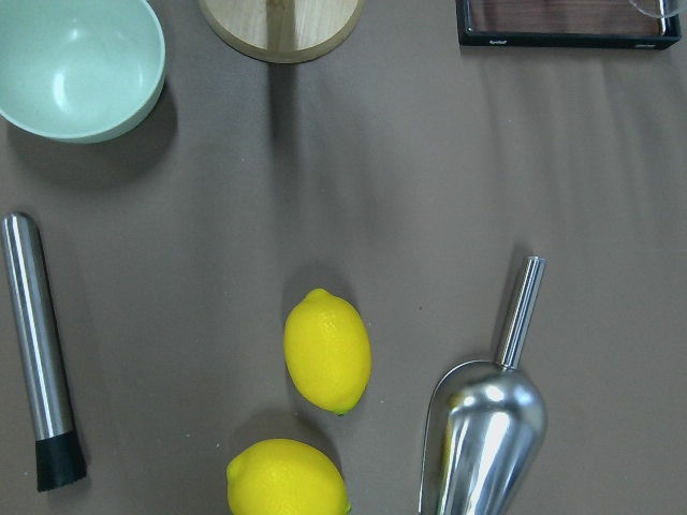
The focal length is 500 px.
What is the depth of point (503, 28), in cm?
45.5
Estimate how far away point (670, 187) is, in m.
0.459
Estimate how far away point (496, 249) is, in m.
0.434
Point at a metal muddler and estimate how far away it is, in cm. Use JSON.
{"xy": [60, 464], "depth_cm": 35.3}
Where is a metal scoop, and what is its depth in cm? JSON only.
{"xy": [487, 412], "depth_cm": 39.0}
